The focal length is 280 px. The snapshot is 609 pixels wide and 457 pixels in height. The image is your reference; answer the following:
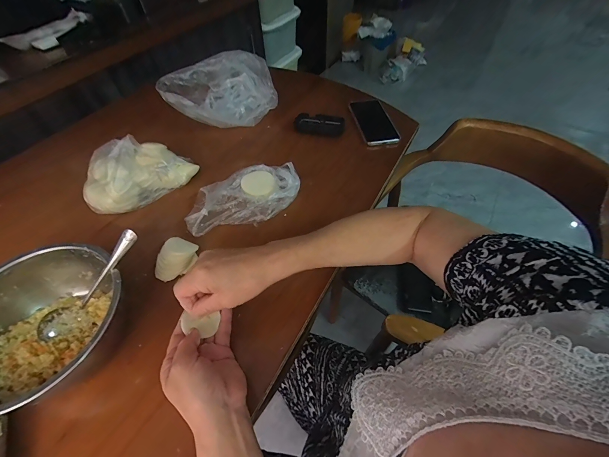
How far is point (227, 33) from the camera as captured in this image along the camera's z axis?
118.3 cm

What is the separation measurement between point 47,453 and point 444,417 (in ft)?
1.282

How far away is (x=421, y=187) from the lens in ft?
5.782

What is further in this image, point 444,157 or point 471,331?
point 444,157

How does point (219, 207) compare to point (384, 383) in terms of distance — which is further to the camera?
point (219, 207)

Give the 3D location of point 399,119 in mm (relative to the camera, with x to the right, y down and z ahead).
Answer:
(218, -250, 651)

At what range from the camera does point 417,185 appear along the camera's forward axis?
1768mm

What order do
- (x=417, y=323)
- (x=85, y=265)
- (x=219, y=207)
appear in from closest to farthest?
1. (x=85, y=265)
2. (x=219, y=207)
3. (x=417, y=323)

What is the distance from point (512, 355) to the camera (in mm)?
196

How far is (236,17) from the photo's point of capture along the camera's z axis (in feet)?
3.844

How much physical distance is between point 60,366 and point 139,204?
0.271m

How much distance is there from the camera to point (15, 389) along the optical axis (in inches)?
12.25

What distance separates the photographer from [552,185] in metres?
0.791

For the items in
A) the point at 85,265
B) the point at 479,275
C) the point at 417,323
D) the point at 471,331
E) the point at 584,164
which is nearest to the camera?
the point at 471,331

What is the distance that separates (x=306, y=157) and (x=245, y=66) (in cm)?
23.6

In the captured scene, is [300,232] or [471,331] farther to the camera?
[300,232]

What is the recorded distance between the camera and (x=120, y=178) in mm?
485

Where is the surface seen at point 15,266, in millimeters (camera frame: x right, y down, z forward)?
(-361, 48, 355)

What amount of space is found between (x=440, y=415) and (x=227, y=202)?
1.353 feet

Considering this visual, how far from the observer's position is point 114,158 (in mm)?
494

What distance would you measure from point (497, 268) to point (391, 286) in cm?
55.8

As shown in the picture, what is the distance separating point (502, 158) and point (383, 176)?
458mm

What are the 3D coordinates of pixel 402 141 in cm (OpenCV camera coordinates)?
(21.5, -19.1, 62.5)
